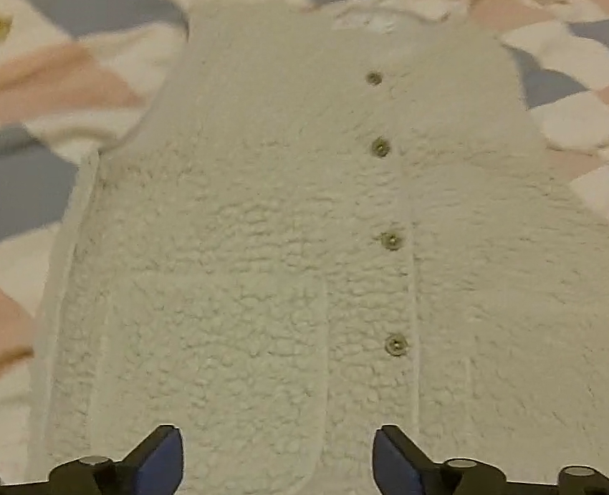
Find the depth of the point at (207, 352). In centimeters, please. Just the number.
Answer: 34.2
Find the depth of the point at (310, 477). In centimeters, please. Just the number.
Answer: 30.9
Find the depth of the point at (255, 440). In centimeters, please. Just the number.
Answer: 31.7
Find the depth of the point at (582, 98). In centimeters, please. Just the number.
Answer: 55.9
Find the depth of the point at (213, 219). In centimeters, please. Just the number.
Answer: 39.5
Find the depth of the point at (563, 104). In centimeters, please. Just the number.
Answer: 54.7
